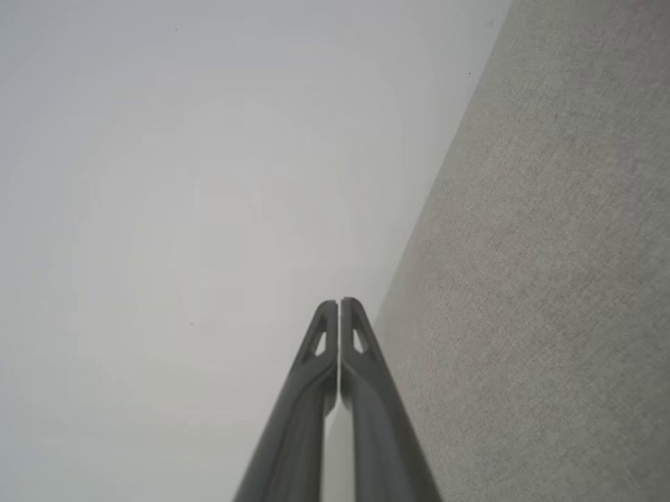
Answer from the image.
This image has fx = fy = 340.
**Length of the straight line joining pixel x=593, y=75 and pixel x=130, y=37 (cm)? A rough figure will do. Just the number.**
52

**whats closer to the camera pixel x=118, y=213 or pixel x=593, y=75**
pixel x=593, y=75

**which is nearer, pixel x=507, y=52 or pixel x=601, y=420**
pixel x=601, y=420

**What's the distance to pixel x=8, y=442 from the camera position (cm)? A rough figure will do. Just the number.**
83

